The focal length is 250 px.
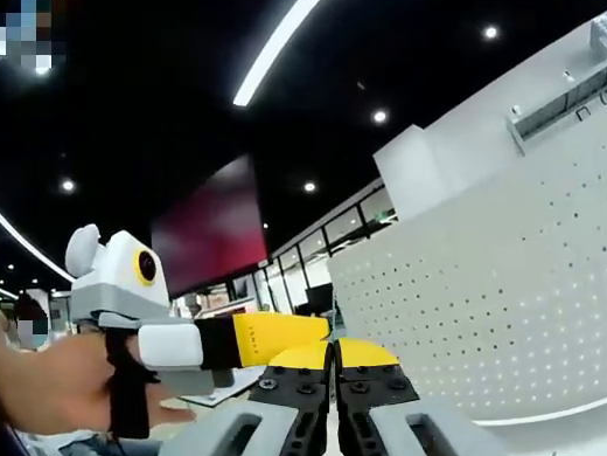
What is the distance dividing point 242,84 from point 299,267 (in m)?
4.385

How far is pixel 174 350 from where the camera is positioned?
0.305 ft

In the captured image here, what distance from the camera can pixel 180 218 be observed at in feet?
2.792

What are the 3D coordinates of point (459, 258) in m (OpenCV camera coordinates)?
(0.205, 0.042, 0.279)

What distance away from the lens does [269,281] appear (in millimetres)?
6284

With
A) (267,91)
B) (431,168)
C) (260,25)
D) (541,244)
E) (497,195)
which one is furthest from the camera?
(431,168)

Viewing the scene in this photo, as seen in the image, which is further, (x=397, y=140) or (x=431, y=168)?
(x=397, y=140)

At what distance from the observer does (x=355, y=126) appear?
3.012 meters

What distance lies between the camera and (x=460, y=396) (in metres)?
0.261

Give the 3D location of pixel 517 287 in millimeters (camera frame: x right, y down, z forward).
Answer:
(256, 74, 209)

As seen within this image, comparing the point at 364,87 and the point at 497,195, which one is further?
the point at 364,87

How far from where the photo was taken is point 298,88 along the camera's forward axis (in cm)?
230.4

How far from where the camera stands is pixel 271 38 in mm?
1226

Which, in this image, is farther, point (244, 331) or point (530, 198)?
point (530, 198)

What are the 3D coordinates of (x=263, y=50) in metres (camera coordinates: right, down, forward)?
(-0.303, -1.155, 1.309)

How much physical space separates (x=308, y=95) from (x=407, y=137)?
128.3 cm

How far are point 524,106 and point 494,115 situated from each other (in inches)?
15.39

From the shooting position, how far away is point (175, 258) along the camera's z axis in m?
0.833

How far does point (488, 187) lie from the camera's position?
239mm

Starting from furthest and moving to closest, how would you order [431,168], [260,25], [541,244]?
[431,168], [260,25], [541,244]

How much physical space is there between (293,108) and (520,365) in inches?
112.64

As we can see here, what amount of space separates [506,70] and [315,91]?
89.07 inches

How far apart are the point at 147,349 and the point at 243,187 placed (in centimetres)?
65.6
